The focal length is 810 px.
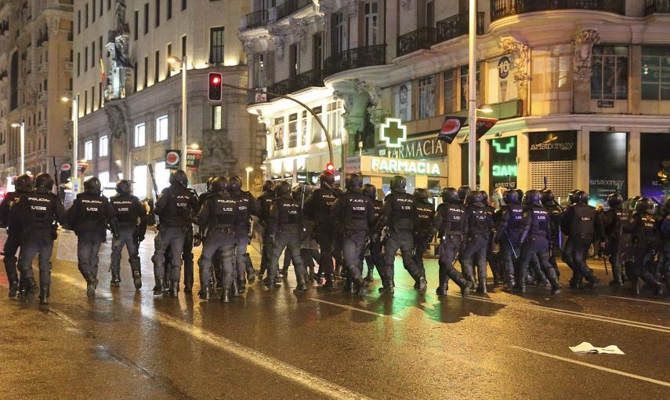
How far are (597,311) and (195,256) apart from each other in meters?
13.2

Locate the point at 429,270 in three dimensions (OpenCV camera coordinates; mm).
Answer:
(2141, 1597, 18406)

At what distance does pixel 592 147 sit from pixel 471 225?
14939mm

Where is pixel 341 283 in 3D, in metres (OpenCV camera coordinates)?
(0.11, 1.52, 14.76)

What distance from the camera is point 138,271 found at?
13070 mm

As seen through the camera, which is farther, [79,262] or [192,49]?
[192,49]

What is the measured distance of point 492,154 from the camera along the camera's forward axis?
28812 millimetres

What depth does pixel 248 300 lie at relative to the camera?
12.0m

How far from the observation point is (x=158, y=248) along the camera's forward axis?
12422 millimetres

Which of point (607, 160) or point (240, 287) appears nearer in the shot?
point (240, 287)

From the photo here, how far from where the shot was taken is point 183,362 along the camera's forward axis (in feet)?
24.2

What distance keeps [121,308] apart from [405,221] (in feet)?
15.3

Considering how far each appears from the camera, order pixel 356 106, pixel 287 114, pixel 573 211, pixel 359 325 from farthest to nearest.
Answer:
pixel 287 114 > pixel 356 106 > pixel 573 211 > pixel 359 325

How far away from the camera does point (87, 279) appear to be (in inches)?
477

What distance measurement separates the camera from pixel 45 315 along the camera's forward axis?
1020 centimetres

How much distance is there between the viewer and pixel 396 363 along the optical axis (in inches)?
294

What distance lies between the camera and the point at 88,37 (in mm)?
69500

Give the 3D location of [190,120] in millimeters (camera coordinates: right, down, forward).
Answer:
(-8889, -4904, 49844)

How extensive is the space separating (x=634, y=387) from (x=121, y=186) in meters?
9.20

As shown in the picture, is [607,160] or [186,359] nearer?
[186,359]

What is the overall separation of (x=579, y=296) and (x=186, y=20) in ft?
138

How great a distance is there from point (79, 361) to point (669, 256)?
975 centimetres

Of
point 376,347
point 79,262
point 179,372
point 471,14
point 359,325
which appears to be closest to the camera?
point 179,372
